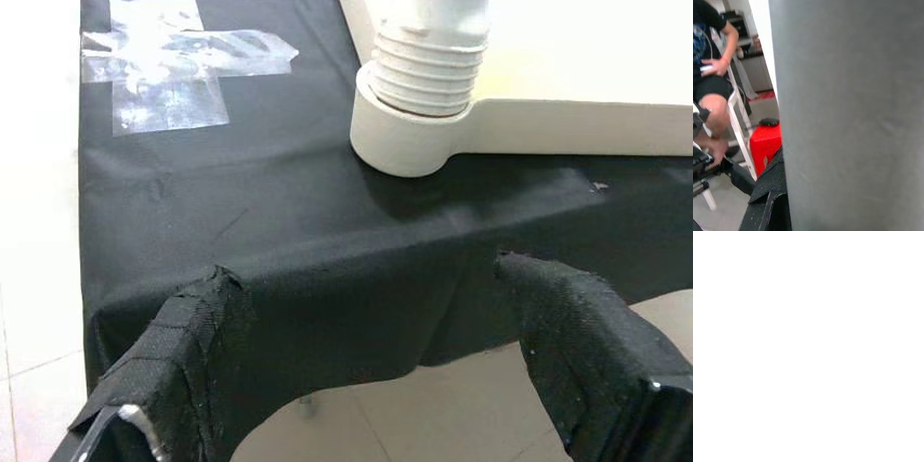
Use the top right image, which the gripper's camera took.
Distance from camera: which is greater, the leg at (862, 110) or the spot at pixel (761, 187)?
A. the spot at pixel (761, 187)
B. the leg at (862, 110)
A
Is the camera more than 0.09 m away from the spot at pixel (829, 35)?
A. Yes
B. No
B
